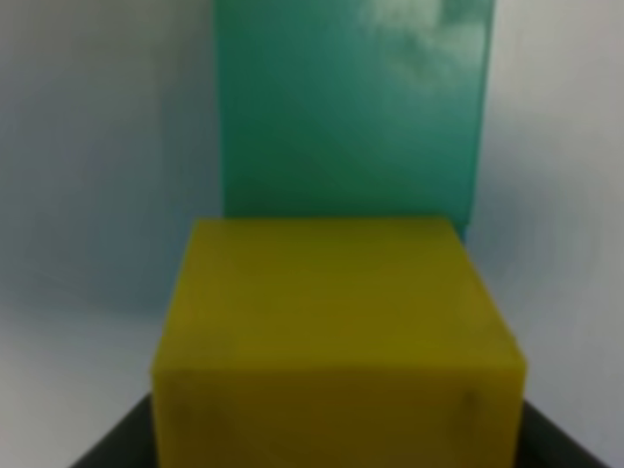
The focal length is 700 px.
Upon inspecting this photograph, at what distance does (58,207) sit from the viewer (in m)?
0.159

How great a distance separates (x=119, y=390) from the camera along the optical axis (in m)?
0.181

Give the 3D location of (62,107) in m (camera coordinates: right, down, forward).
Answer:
(-0.052, -0.027, 0.151)

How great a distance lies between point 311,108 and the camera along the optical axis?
0.118 meters

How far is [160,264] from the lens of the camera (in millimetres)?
167

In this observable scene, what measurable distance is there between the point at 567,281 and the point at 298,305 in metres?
0.096

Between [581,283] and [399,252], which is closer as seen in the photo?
[399,252]

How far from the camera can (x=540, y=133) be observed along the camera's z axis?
0.157m

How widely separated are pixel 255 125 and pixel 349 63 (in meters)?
0.019

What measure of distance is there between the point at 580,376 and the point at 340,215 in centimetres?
9.6

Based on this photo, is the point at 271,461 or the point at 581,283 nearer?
the point at 271,461

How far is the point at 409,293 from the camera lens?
104 millimetres

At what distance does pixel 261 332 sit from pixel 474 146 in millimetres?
51

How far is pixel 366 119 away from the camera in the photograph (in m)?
0.119

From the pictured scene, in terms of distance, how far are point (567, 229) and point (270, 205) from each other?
79 millimetres

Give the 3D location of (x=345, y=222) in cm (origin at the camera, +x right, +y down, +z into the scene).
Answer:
(0.6, -0.2, 12.4)

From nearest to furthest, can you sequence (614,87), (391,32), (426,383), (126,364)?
(426,383) < (391,32) < (614,87) < (126,364)

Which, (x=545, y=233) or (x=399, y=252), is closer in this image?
(x=399, y=252)

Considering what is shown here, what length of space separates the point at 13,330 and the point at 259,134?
91mm

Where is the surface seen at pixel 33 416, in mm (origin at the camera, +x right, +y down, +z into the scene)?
(-72, 47, 183)

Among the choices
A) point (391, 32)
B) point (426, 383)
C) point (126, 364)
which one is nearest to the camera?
point (426, 383)

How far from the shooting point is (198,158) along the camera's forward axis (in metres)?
0.156

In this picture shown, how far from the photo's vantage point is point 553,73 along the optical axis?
0.152 m
